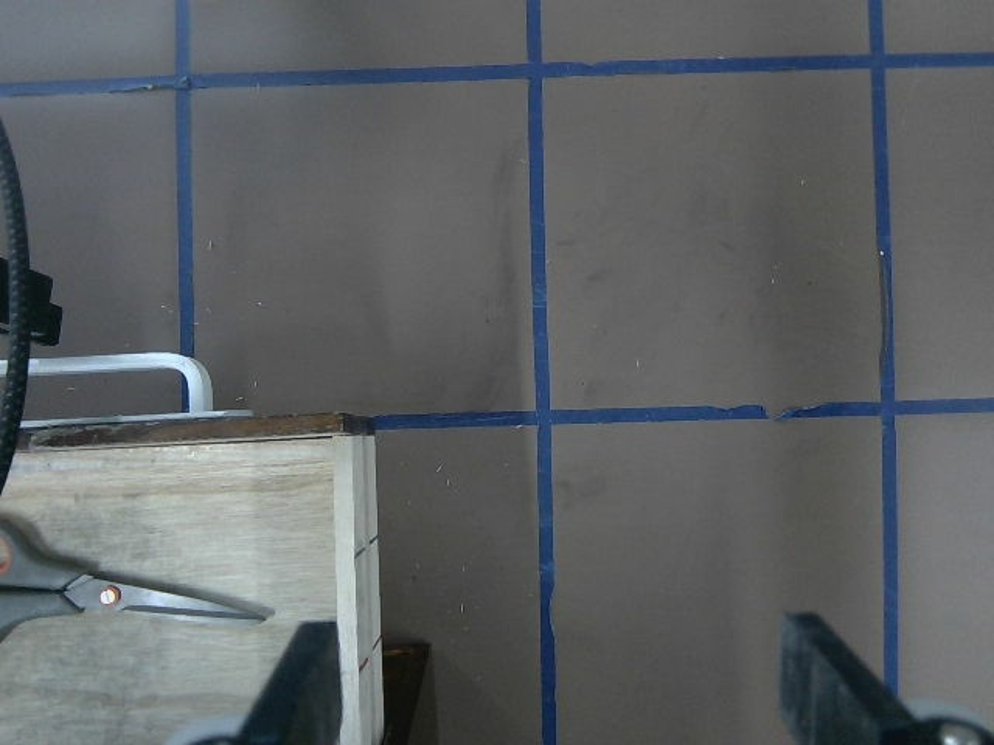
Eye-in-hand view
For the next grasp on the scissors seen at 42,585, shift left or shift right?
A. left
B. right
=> A
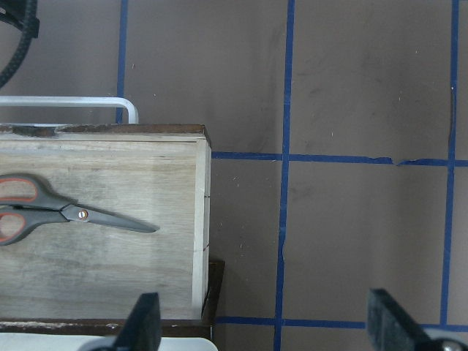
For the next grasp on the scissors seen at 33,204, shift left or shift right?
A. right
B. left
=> B
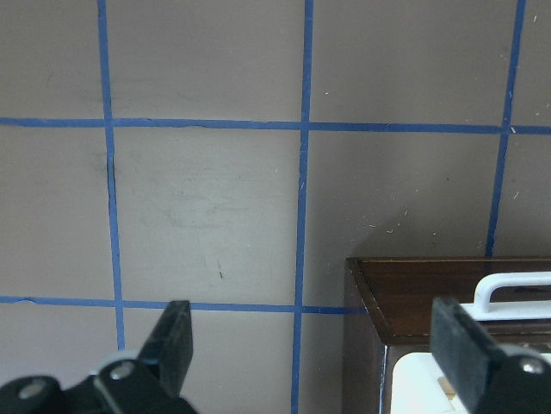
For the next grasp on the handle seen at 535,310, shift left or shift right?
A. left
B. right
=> B
